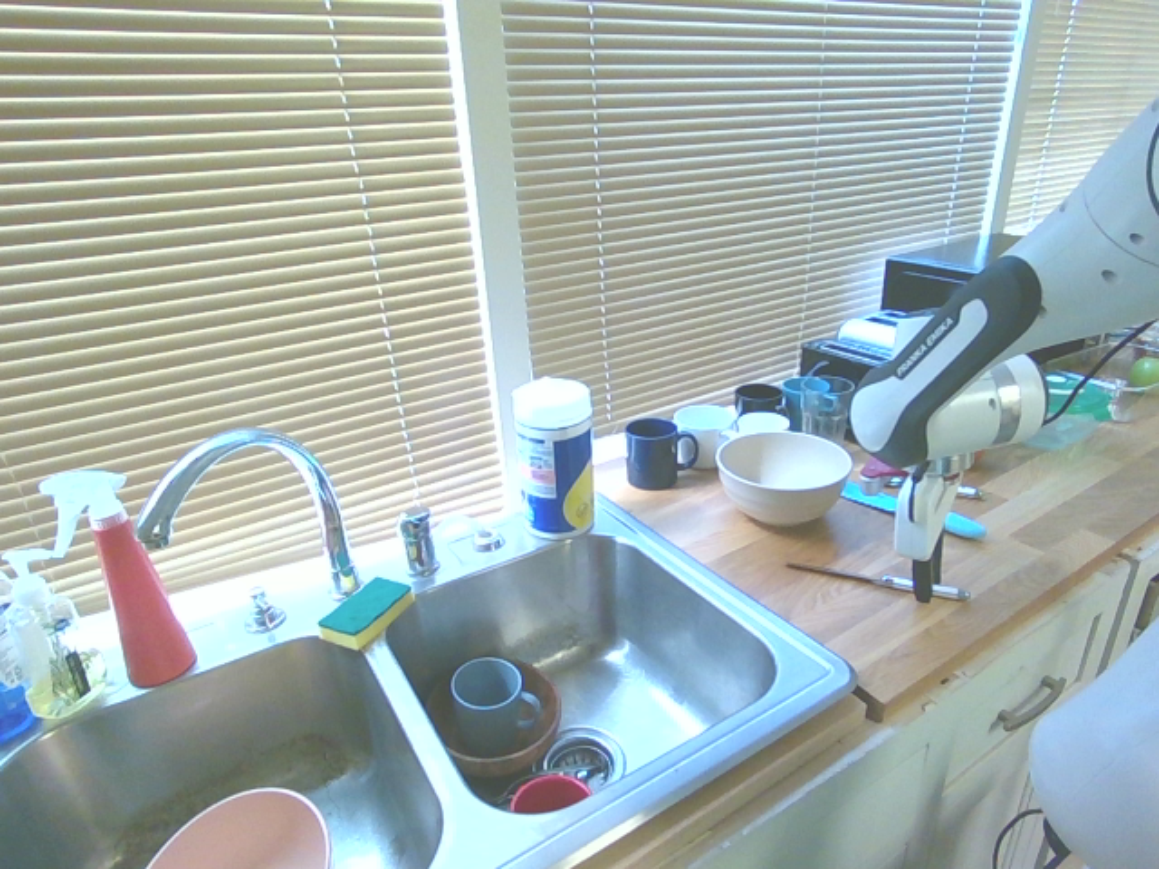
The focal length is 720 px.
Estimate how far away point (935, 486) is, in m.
0.768
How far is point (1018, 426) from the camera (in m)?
0.665
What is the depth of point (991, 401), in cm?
65.6
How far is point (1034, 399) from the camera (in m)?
0.658
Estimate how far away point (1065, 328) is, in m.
0.514
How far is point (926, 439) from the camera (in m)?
0.654
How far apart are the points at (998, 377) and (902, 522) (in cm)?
18.2
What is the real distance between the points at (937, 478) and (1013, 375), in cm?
15.7
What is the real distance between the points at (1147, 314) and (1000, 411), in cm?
17.6
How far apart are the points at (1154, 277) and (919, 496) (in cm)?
33.5
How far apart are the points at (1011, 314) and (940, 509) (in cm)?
33.9
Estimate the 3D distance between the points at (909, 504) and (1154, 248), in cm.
35.2
